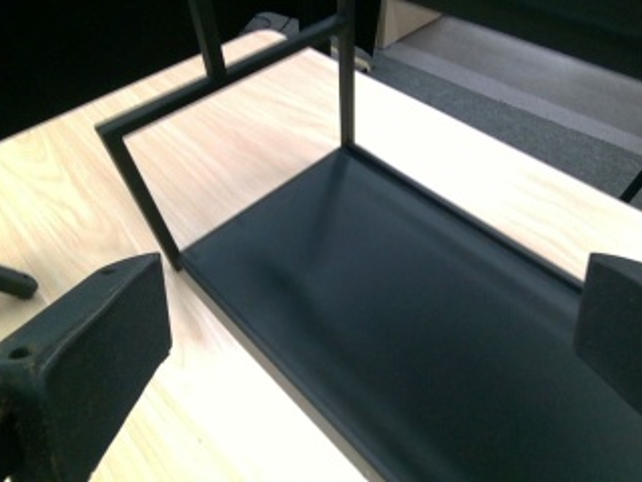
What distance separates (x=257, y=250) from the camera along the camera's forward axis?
32.8cm

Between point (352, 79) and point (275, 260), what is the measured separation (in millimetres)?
150

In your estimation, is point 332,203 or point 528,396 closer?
point 528,396

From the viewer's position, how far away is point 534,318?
0.28 metres

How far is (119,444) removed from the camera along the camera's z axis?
250 mm

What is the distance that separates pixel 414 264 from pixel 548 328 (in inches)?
3.79

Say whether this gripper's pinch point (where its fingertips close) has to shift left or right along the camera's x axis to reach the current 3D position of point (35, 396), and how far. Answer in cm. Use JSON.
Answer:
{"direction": "left", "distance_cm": 4.9}

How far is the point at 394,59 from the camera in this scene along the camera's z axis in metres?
1.92

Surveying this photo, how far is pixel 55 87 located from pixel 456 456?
1252 mm

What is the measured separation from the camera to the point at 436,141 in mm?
411

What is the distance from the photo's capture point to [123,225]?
0.36 meters

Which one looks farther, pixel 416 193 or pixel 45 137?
pixel 45 137

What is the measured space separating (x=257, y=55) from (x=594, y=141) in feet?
5.28

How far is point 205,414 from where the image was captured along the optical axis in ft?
0.85

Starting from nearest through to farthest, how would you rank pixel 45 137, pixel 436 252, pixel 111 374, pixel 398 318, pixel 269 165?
pixel 111 374
pixel 398 318
pixel 436 252
pixel 269 165
pixel 45 137

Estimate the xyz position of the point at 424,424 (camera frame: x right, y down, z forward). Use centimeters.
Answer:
(5.9, 10.4, 24.4)

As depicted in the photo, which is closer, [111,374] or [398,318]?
[111,374]

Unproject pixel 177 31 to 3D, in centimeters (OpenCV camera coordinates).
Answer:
(-39.2, -57.5, 119.9)

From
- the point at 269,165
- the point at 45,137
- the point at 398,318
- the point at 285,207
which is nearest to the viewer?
the point at 398,318

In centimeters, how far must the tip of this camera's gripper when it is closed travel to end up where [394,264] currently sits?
20.7

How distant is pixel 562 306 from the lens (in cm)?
28.4

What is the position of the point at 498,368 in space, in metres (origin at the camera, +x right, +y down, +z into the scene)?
(0.109, 0.078, 0.262)

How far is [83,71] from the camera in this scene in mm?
1119

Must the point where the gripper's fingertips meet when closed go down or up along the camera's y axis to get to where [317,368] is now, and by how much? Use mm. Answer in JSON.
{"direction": "down", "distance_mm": 70}

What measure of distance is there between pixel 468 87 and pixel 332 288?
5.639ft

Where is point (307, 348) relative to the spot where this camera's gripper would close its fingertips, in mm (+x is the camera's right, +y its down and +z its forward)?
(-20, 59, 164)

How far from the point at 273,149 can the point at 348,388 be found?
0.24 m
